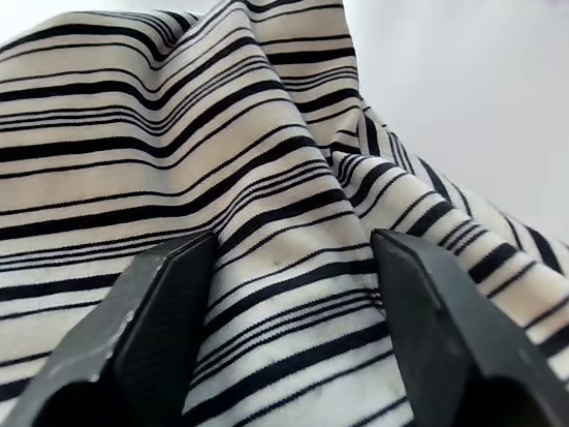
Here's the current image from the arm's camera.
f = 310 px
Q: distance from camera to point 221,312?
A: 8.9cm
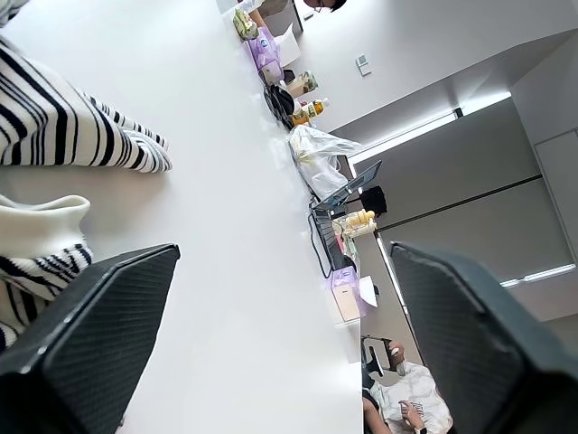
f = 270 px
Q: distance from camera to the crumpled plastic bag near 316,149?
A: 87.4cm
